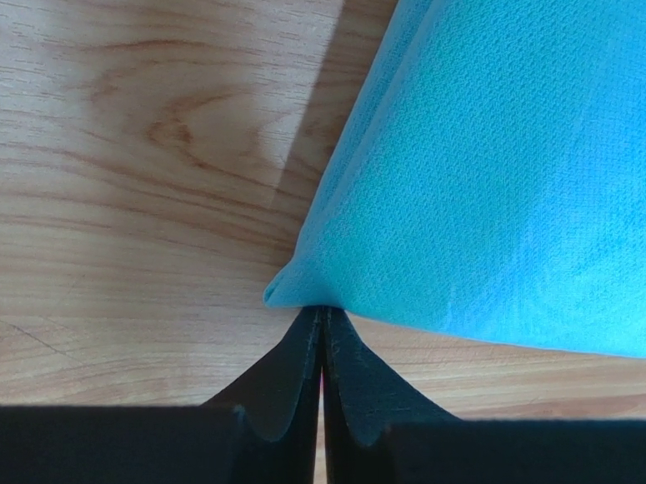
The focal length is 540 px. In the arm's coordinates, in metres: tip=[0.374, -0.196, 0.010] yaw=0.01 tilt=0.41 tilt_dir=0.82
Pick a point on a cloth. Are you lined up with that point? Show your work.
Cloth: at (584, 193)
Spot straight below the gripper: (318, 304)
Error right in the image ≈ 0.066 m
Error up in the image ≈ 0.033 m
Image right, in the arm's axes = (cos(yaw), sin(yaw)) = (cos(0.01), sin(0.01)) = (1.000, 0.010)
Image up, in the arm's axes = (-sin(yaw), cos(yaw)) = (-0.010, 1.000)
Move = error right * image right + error up * image up = 0.066 * (1.000, 0.010) + 0.033 * (-0.010, 1.000) = (0.066, 0.034) m
New position = tip + move = (0.374, -0.196) + (0.066, 0.034) = (0.440, -0.162) m
Length of the move = sqrt(0.066^2 + 0.034^2) = 0.074 m
Lined up (within 0.02 m)? 0.074 >= 0.02, so no
